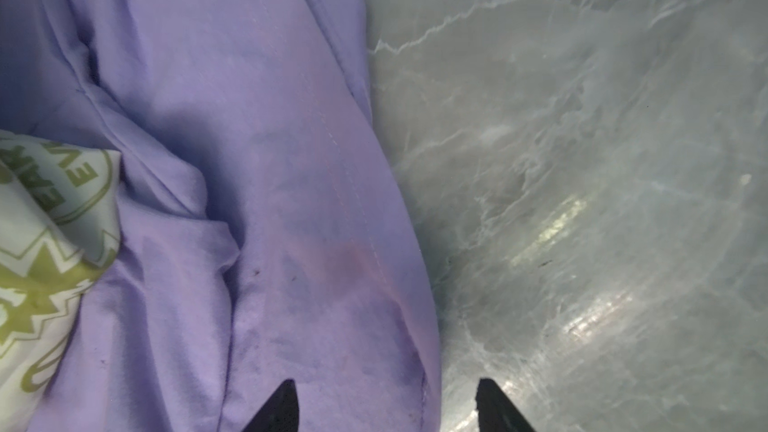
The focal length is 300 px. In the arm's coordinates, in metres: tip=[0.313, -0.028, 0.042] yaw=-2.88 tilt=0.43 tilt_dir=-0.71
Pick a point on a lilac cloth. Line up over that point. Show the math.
Lilac cloth: pixel (270, 171)
Going straight down, the gripper lands at: (398, 359)
Error right in the picture ≈ -0.058 m
Error up in the picture ≈ 0.066 m
Picture right, in the arm's axes = (cos(yaw), sin(yaw)) = (cos(-2.88), sin(-2.88)) = (-0.966, -0.259)
Picture up, in the arm's axes = (-sin(yaw), cos(yaw)) = (0.259, -0.966)
Move = error right * picture right + error up * picture up = -0.058 * (-0.966, -0.259) + 0.066 * (0.259, -0.966) = (0.073, -0.049) m
New position = tip + move = (0.313, -0.028) + (0.073, -0.049) = (0.386, -0.077) m
Distance to move = sqrt(0.073^2 + (-0.049)^2) = 0.088 m
Already lined up (within 0.02 m)? 0.088 >= 0.02, so no
